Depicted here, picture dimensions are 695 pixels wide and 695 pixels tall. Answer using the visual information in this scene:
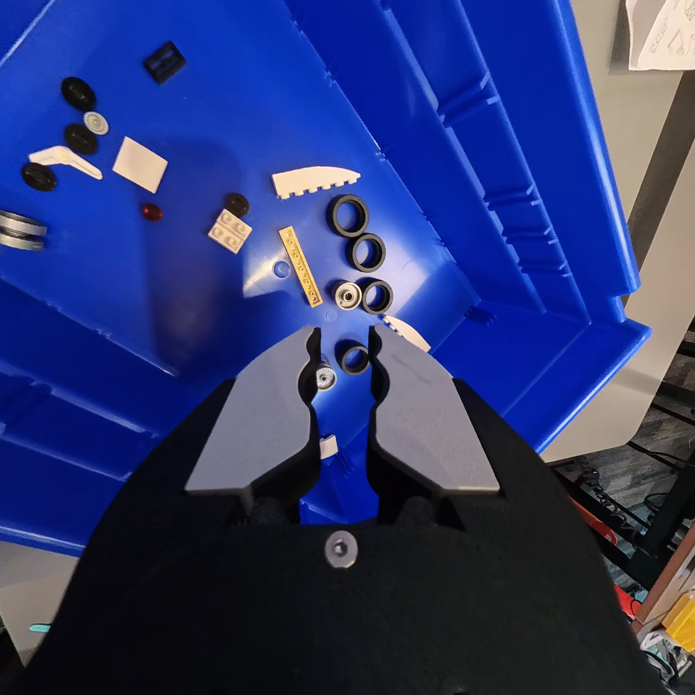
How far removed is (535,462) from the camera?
0.224 ft

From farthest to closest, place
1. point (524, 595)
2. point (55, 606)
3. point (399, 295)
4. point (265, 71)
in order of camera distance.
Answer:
point (55, 606)
point (399, 295)
point (265, 71)
point (524, 595)

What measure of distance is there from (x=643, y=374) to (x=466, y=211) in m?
0.371

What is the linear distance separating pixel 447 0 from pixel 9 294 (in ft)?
0.683

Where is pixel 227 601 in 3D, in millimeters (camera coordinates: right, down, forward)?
(-18, 38, 44)

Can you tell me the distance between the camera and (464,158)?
0.138m

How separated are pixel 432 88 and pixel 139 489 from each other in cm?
17.1

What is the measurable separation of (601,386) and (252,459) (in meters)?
0.175

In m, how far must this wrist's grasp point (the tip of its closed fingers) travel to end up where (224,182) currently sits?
0.099

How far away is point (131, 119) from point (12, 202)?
63mm

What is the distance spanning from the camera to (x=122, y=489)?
6.3 centimetres

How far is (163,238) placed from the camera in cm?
15.0

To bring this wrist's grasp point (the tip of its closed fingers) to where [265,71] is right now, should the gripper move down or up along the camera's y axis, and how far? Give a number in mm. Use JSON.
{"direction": "up", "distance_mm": 125}

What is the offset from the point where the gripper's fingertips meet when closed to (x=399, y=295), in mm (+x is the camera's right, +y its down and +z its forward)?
(38, -28, 64)

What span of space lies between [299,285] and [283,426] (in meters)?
0.121

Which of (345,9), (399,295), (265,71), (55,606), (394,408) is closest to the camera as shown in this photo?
(394,408)

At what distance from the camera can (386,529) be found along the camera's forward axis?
5.2 cm

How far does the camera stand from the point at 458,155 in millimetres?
138

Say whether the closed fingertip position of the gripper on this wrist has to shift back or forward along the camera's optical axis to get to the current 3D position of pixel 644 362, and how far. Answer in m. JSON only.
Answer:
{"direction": "forward", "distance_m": 0.206}

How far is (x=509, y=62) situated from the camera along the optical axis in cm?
9.8

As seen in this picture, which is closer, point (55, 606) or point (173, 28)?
point (173, 28)

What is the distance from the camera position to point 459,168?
0.471 feet

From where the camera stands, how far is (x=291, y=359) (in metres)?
0.103

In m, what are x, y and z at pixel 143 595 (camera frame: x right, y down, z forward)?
(-0.031, 0.038, 0.045)

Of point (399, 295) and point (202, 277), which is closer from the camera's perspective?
point (202, 277)

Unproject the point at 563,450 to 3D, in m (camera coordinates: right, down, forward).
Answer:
(0.263, 0.126, 0.355)

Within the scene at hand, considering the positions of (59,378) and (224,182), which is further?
(224,182)
